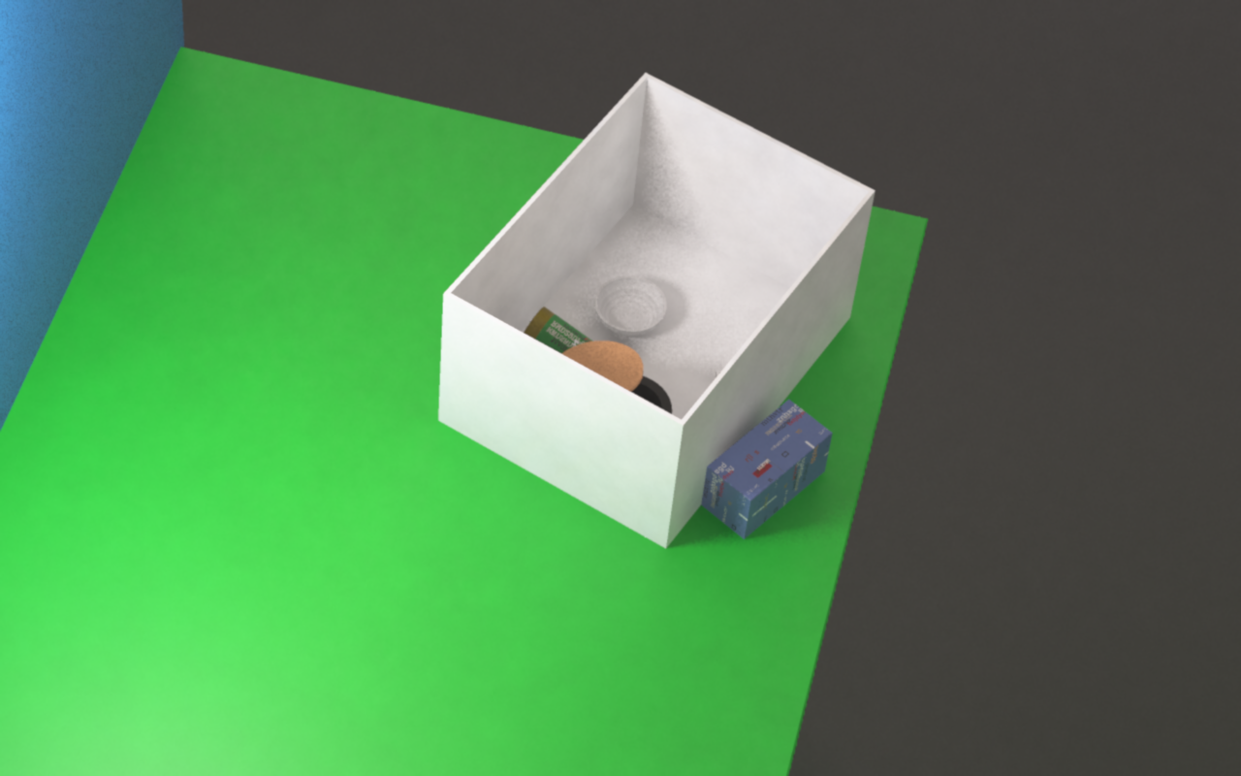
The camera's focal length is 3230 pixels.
Question: Across, is the box bigger than 20 cm? (Y/N)
Answer: N

Question: How much does the box measure along its longest side in centimetres? Round it.
Answer: around 15 cm

